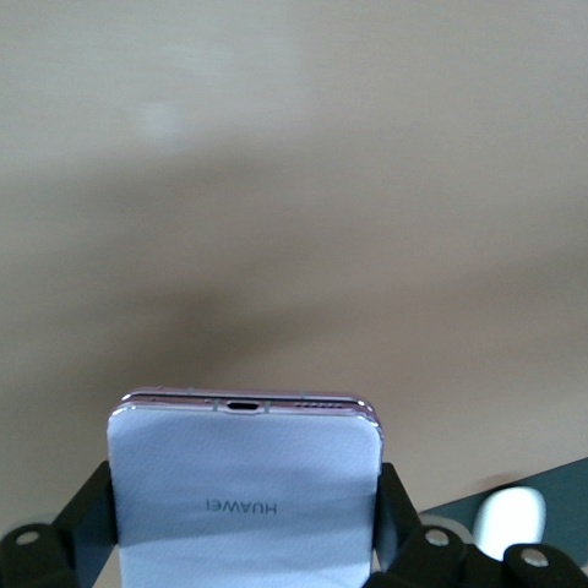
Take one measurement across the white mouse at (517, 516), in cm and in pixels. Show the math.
Real span ≈ 7.7 cm
Endpoints: (474, 538), (544, 504)
Span in the image = sqrt((544 - 474)^2 + (538 - 504)^2) = 78 px
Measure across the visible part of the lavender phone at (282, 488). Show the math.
Real span ≈ 7.2 cm
Endpoints: (114, 488), (375, 488)
Span in the image = 375 - 114 = 261 px
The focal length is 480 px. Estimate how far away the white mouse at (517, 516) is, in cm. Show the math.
Distance = focal length * real span / span in the image = 480 * 7.7 / 78 = 47.4 cm
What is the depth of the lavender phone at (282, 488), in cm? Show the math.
Distance = focal length * real span / span in the image = 480 * 7.2 / 261 = 13.2 cm
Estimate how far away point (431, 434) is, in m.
0.419
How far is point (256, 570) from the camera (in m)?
0.132
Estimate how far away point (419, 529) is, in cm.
11.2
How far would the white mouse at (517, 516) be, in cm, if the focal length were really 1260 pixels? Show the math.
Distance = focal length * real span / span in the image = 1260 * 7.7 / 78 = 124.4 cm
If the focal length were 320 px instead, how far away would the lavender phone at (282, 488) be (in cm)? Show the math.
Distance = focal length * real span / span in the image = 320 * 7.2 / 261 = 8.8 cm
